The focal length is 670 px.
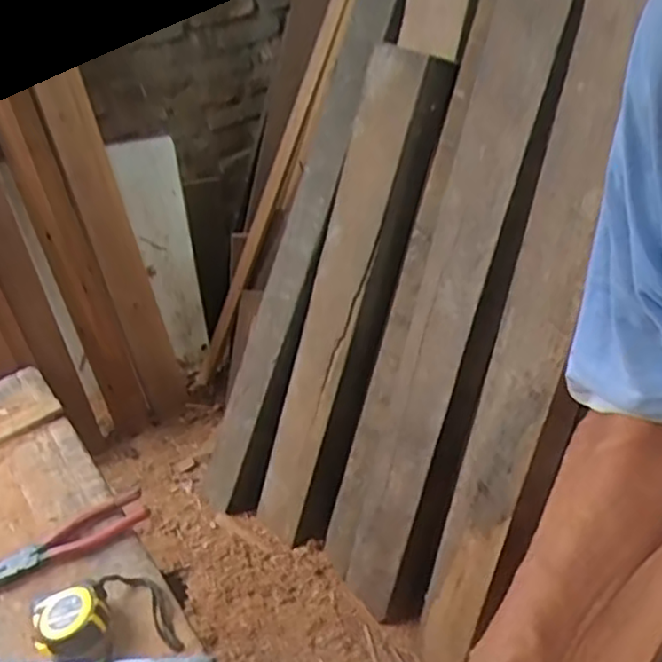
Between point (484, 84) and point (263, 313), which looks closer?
point (484, 84)

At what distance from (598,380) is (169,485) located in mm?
1187

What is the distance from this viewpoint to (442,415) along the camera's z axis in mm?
1045

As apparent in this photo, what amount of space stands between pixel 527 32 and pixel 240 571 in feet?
3.438

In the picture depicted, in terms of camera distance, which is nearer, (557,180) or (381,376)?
(557,180)

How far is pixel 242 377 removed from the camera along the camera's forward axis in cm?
133.9

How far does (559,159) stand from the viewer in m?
0.821

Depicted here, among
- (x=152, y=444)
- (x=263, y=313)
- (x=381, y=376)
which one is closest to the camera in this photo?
(x=381, y=376)

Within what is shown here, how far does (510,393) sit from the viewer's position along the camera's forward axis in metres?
0.920

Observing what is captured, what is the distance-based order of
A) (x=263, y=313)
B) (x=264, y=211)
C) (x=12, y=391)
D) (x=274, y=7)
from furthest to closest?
(x=274, y=7), (x=264, y=211), (x=263, y=313), (x=12, y=391)

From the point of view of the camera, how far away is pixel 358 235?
1163mm

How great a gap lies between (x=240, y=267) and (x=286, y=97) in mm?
488

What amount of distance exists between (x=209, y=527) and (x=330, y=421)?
360mm

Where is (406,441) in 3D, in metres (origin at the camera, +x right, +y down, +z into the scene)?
(0.124, 0.180, 1.100)

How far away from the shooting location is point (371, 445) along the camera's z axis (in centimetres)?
117.8

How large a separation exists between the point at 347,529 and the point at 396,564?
0.129 meters

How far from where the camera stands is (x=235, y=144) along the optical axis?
203.7 centimetres

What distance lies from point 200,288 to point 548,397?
1.304m

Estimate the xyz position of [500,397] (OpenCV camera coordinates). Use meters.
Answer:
(0.234, 0.091, 0.932)

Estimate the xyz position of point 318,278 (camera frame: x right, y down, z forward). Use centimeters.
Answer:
(-2.3, -9.5, 121.0)

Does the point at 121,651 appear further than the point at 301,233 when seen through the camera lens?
No

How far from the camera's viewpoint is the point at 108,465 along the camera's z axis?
4.861 ft

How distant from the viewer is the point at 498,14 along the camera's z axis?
36.34 inches
